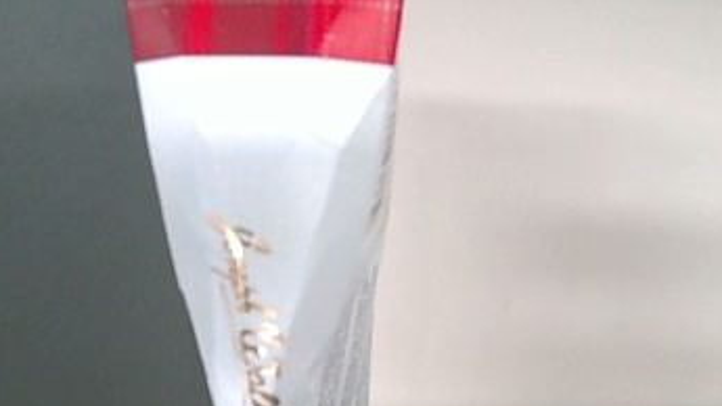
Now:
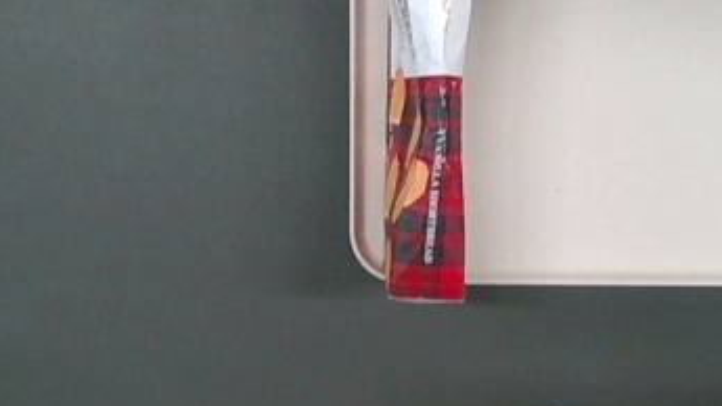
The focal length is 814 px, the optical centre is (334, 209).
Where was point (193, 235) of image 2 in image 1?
[39, 362]
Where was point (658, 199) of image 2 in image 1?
[631, 317]
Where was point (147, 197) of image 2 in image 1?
out of view
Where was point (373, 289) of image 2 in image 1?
out of view
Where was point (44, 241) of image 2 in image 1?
out of view
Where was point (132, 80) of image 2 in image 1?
out of view
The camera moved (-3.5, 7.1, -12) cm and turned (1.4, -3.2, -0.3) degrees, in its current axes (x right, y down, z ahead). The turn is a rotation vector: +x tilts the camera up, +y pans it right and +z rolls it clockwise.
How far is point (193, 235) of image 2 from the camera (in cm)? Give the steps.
Match in image 1: (39, 362)
Lens distortion: small
Without the rotation = (39, 362) rotated by (-1.4, 3.2, 0.3) degrees = (87, 378)
Shift in y = 378 − 235 = 143 px
Pixels from centre = 378 − 209 = 169 px
Depth = (focal length × move down − pixels from centre × move ahead) ÷ shift = (814 × 7.1 − 169 × (-12)) ÷ 143 = (5779.4 − (-2028)) ÷ 143 = 7807.4 ÷ 143 = 54.6 cm
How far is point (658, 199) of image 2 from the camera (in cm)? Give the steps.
Match in image 1: (631, 317)
Lens distortion: small
Without the rotation = (631, 317) rotated by (-1.4, 3.2, 0.3) degrees = (684, 342)
Shift in y = 342 − 199 = 143 px
Pixels from centre = 342 − 209 = 133 px
Depth = (focal length × move down − pixels from centre × move ahead) ÷ shift = (814 × 7.1 − 133 × (-12)) ÷ 143 = (5779.4 − (-1596)) ÷ 143 = 7375.4 ÷ 143 = 51.6 cm
